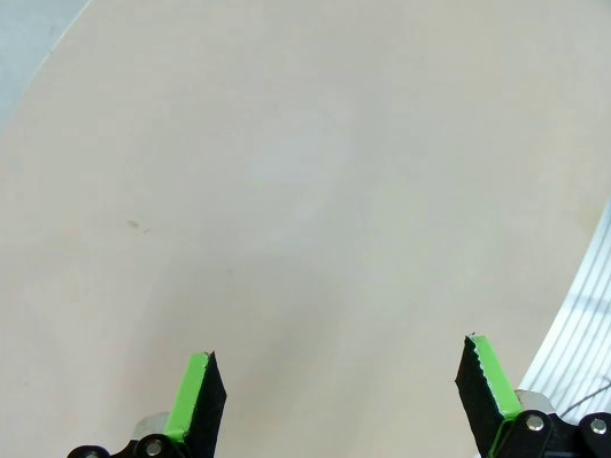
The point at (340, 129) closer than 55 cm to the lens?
yes
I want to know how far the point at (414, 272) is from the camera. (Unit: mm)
386 mm
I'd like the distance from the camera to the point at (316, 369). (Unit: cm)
37.0 cm
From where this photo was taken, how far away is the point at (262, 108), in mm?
363 mm
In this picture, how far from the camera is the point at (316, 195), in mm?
371 mm
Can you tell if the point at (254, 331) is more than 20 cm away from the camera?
yes
